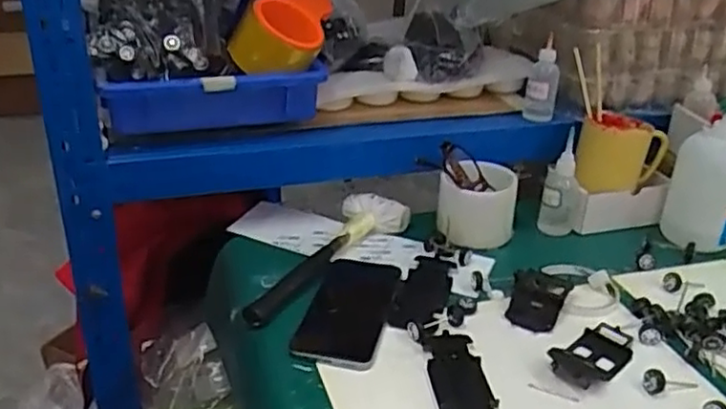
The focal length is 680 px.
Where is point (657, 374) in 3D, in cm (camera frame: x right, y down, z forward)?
(24.7, 14.2, 56.8)

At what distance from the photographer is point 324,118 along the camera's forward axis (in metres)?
0.814

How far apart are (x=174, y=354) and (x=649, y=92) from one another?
0.712 meters

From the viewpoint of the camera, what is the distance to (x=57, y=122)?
2.248ft

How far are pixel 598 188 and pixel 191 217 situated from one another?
52.2cm

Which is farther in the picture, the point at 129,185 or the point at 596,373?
the point at 129,185

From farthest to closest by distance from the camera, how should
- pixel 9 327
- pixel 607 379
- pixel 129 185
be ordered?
pixel 9 327 > pixel 129 185 > pixel 607 379

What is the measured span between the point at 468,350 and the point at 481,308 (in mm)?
81

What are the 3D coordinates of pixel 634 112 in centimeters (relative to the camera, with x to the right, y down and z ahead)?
(35.9, -12.2, 89.6)

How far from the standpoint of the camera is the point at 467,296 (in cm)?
68.6

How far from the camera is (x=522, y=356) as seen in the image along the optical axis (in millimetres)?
599

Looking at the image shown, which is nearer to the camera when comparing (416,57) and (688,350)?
(688,350)

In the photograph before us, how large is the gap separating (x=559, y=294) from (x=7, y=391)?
58.20 inches

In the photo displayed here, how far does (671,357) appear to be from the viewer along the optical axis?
1.998ft

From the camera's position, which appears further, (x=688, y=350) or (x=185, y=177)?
(x=185, y=177)

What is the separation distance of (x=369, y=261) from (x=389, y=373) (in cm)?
19.0

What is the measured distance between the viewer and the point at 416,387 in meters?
0.561

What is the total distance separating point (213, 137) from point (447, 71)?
32.2 centimetres

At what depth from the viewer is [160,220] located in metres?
0.903

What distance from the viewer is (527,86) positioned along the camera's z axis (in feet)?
2.838

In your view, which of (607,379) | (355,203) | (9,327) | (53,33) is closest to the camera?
(607,379)

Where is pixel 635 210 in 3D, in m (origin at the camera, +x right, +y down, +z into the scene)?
(0.333, 0.008, 0.828)

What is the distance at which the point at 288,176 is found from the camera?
30.55 inches
